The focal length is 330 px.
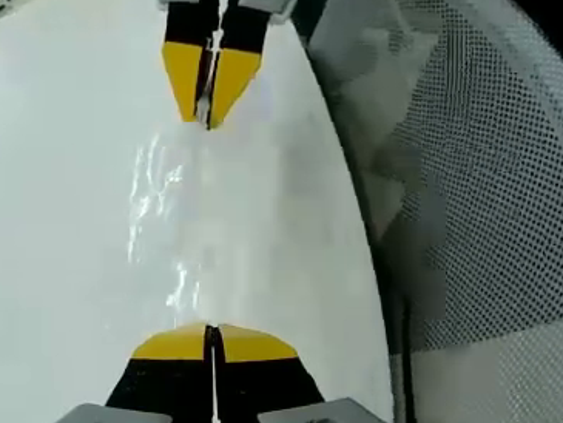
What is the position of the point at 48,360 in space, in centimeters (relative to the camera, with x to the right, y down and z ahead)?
(-20.7, 15.2, 22.9)

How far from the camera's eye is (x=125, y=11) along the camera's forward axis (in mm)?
416

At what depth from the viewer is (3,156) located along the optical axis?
0.323 metres

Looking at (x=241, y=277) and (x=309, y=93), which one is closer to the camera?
(x=241, y=277)

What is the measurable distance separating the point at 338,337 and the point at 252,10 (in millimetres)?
221

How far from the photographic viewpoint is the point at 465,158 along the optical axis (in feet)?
0.705

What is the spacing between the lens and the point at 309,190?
276 mm

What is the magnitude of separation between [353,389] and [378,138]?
0.212 metres

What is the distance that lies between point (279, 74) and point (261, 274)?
20.7 centimetres

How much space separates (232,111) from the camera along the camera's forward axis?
314 mm

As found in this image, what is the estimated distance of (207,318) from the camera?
0.797 feet

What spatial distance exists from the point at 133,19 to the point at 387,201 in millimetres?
443

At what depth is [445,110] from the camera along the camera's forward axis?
0.730 ft

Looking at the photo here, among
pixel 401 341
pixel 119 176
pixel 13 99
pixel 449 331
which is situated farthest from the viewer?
pixel 13 99

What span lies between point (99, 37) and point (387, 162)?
448 millimetres

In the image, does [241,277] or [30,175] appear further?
[30,175]

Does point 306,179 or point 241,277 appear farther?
point 306,179

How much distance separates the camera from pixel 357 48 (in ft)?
0.924

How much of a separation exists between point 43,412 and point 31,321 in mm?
98

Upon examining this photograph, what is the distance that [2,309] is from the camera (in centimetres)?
24.6

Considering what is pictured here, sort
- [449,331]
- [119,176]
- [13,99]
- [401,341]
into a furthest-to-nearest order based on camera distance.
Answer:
1. [13,99]
2. [119,176]
3. [401,341]
4. [449,331]

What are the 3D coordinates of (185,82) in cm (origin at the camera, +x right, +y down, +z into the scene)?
(-4.8, -6.7, 15.4)

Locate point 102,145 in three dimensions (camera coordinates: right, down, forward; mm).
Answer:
(-193, -69, 311)
